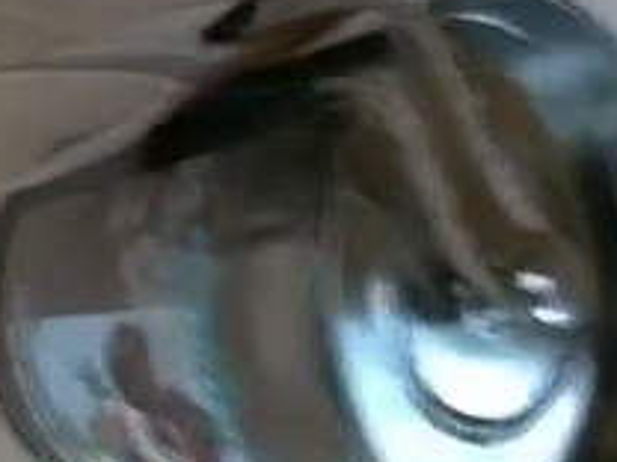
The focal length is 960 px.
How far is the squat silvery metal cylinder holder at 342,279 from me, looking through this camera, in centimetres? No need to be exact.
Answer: about 11 centimetres
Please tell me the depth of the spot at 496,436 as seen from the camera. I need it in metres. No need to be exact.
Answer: about 0.12 metres
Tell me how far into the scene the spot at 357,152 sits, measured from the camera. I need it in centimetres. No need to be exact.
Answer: about 11 centimetres
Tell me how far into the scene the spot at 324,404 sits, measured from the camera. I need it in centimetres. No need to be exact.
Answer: about 11 centimetres
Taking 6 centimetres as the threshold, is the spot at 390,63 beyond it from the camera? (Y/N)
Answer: Y
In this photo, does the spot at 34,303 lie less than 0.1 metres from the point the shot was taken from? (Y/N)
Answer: N
